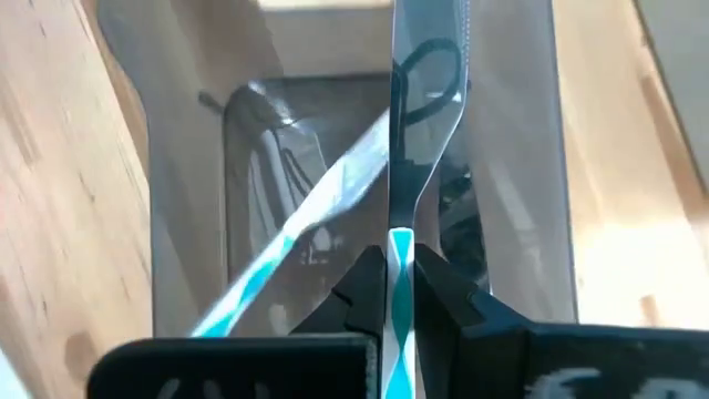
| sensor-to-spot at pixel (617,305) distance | 195 mm |
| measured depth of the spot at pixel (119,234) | 188 mm |
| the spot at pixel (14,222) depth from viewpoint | 187 mm |
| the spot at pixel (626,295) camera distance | 195 mm |
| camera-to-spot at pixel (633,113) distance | 193 mm |
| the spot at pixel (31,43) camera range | 186 mm |
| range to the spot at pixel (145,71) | 187 mm |
